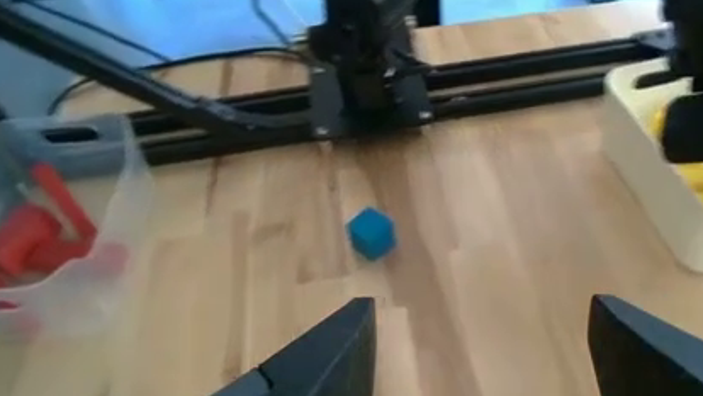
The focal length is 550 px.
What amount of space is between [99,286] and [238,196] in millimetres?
151

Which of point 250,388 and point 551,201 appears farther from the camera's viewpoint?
point 551,201

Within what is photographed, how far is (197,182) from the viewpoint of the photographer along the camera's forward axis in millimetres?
595

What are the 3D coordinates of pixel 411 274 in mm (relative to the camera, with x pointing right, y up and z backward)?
(53, -66, -474)

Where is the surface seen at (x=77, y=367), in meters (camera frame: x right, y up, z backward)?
(-0.215, -0.136, -0.466)

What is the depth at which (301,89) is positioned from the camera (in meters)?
0.650

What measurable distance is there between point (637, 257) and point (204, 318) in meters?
0.374

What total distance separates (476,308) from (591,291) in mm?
98

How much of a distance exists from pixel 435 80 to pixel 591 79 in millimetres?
177

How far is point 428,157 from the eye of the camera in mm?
567

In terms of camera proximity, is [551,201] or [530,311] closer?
[530,311]

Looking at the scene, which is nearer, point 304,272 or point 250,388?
point 250,388

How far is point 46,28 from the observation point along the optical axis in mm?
517

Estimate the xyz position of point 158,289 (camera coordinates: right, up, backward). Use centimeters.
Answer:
(-16.6, -8.1, -50.8)

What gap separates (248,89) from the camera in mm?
689

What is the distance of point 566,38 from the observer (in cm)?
66.9

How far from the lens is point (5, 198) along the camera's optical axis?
574 mm

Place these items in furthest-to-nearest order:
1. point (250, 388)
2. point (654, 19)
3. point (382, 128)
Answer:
point (654, 19), point (382, 128), point (250, 388)

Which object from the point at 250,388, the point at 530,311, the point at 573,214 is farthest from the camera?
the point at 573,214

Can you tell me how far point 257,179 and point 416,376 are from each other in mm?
273

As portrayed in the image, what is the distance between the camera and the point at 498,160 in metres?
0.550

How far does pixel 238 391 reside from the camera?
70mm

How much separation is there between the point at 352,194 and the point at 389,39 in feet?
0.498
